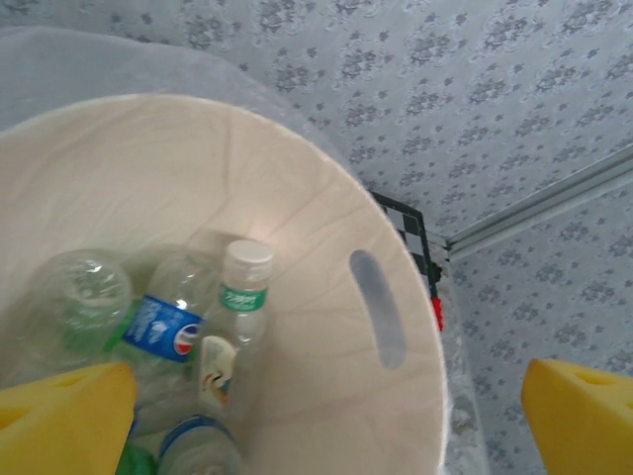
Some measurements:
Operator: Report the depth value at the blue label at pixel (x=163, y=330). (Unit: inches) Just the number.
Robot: 12.5
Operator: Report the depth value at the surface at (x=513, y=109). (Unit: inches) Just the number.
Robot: 21.9
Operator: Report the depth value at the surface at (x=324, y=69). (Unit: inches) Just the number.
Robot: 19.3
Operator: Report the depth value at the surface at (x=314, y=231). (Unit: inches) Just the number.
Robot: 12.0
